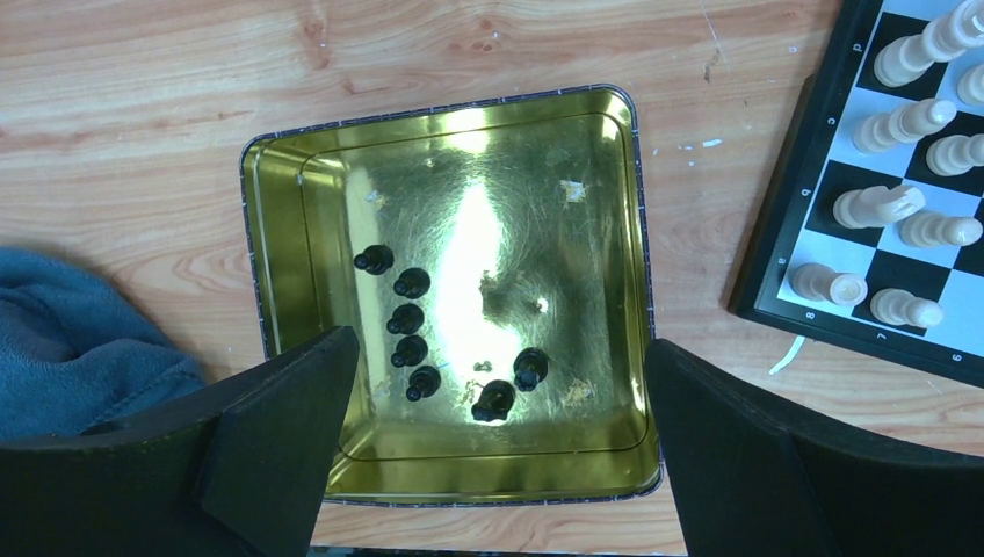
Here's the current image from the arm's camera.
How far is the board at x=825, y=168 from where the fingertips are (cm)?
17 centimetres
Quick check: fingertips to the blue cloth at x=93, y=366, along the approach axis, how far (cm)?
4 centimetres
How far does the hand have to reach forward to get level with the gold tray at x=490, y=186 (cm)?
12 centimetres
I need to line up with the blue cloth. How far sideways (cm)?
20 centimetres to the left
